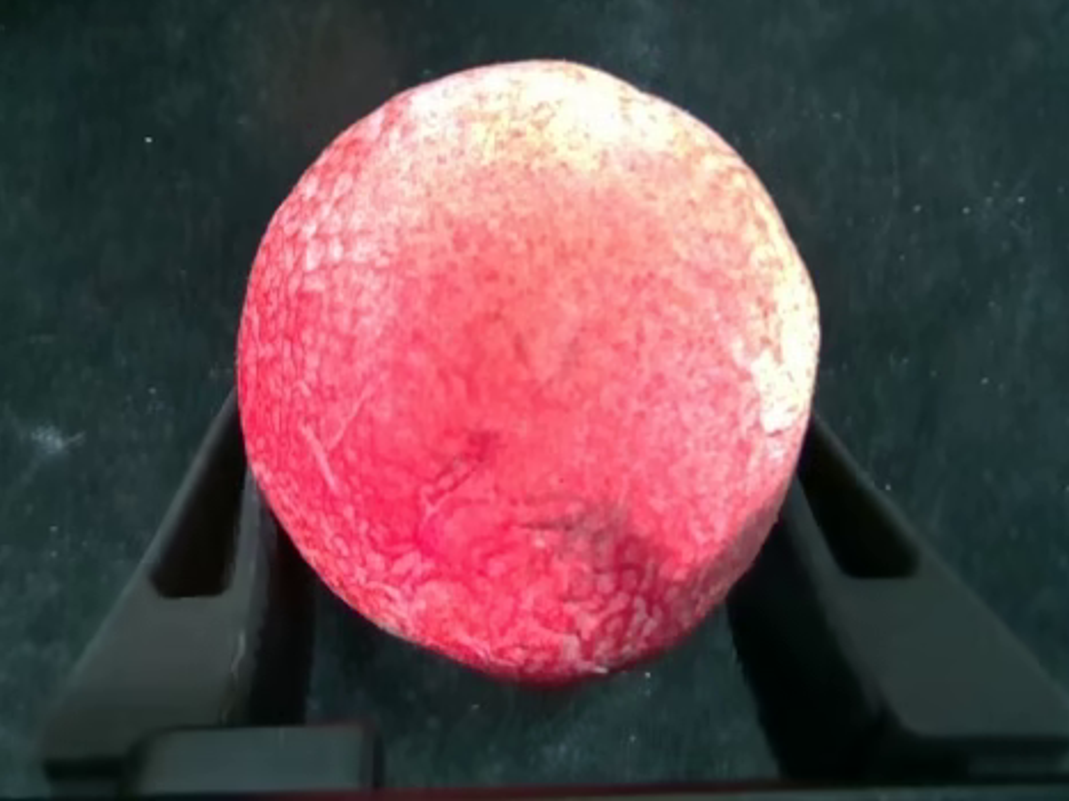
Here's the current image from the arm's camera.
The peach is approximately 0.057 m in width.
